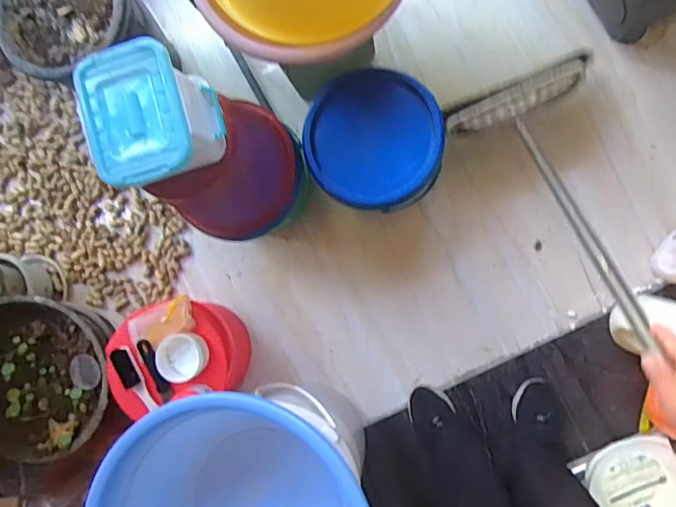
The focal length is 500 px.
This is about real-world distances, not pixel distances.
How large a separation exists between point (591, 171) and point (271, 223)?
70.4cm

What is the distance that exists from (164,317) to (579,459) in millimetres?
924

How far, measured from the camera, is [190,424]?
738 mm

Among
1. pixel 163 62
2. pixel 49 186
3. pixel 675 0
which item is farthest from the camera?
pixel 49 186

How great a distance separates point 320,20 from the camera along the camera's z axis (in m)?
0.797

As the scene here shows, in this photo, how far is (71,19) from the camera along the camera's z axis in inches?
36.22

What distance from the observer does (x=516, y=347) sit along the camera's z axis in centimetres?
111.3

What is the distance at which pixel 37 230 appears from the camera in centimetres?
126.3

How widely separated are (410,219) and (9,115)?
1.030m

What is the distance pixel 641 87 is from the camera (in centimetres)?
107.3

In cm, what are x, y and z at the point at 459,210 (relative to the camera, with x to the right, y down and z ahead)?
(27.3, -9.7, 112.8)

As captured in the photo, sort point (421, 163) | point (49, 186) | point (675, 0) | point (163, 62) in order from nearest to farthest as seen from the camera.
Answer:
point (163, 62), point (421, 163), point (675, 0), point (49, 186)

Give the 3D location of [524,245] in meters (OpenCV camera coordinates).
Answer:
(0.413, -0.019, 1.111)

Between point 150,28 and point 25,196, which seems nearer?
point 150,28

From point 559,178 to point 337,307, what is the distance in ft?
1.878

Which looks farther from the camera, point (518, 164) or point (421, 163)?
point (518, 164)

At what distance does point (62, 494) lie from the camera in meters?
1.127

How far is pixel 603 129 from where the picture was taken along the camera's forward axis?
108.2 centimetres

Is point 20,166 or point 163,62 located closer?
point 163,62

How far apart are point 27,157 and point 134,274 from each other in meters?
0.397

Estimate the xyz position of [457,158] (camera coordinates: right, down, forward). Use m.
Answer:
(0.266, -0.212, 1.111)

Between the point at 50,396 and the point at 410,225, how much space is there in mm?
893

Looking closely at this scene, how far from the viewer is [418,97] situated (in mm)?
928
